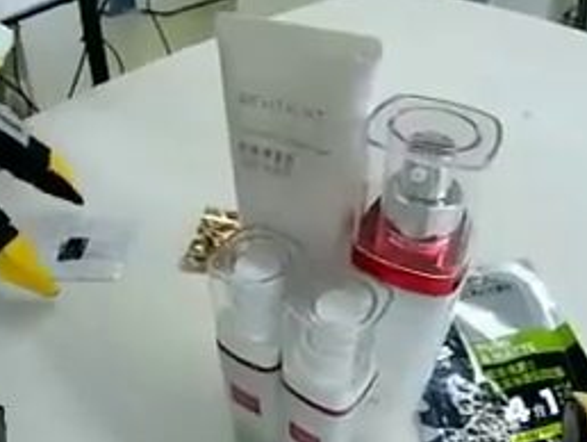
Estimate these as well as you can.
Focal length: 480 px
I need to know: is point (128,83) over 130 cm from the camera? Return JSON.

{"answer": false}

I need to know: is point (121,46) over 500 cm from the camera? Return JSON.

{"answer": false}

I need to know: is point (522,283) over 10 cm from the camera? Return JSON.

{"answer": true}

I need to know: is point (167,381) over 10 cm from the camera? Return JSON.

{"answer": true}

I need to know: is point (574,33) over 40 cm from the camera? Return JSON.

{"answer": true}

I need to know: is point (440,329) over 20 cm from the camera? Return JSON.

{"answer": false}

